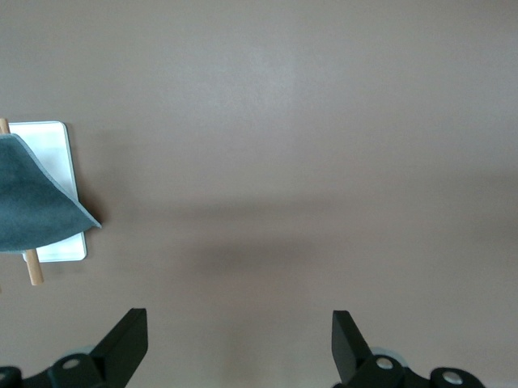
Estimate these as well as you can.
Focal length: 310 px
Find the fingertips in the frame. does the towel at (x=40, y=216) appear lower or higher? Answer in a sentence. In the frame, the towel at (x=40, y=216) appears higher than the fingertips.
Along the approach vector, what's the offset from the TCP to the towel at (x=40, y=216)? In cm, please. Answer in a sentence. The along-axis distance from the fingertips to the towel at (x=40, y=216) works out to 28.3cm.
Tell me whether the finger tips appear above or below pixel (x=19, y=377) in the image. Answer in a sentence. In the image, the finger tips are above pixel (x=19, y=377).
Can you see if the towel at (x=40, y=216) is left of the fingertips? yes
